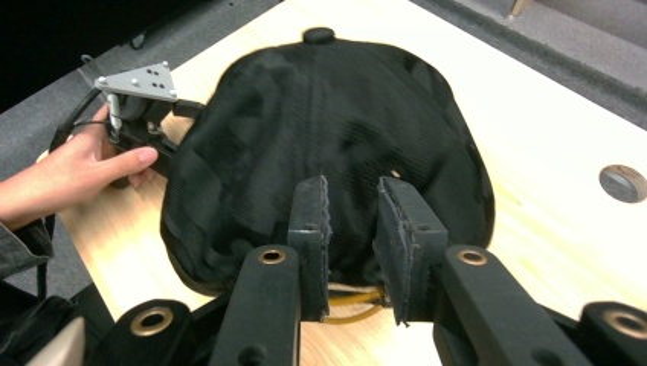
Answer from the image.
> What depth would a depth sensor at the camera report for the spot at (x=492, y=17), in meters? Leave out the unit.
1.347
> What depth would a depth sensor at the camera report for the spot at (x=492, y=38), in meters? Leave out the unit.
1.307
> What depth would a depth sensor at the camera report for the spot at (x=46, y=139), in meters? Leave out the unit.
1.258
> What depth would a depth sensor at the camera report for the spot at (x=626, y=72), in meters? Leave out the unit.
1.178
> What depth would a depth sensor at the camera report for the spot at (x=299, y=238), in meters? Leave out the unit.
0.075
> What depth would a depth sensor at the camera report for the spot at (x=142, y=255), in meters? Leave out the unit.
0.383
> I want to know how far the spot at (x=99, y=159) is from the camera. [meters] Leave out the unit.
0.352
